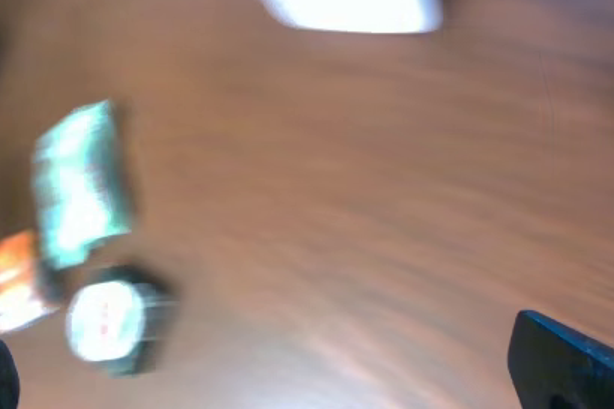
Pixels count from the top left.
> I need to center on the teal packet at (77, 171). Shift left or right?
Left
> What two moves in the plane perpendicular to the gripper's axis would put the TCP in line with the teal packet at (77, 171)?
14.3 centimetres to the left, 8.1 centimetres down
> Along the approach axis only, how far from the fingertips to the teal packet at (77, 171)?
About 30.0 centimetres
